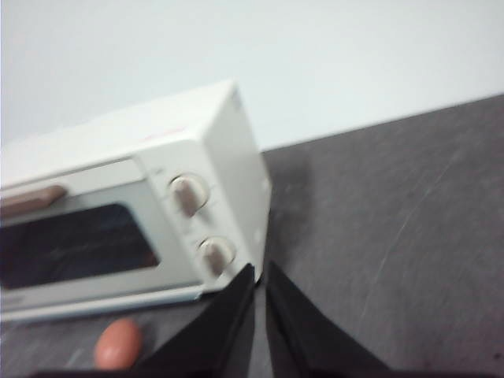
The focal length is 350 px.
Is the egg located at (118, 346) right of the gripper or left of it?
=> Left
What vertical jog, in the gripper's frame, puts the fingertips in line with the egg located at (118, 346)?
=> 0.203 m down
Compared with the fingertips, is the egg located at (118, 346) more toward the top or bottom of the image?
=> Bottom
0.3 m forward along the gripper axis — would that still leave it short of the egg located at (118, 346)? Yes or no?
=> No
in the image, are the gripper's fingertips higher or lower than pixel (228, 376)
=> Higher
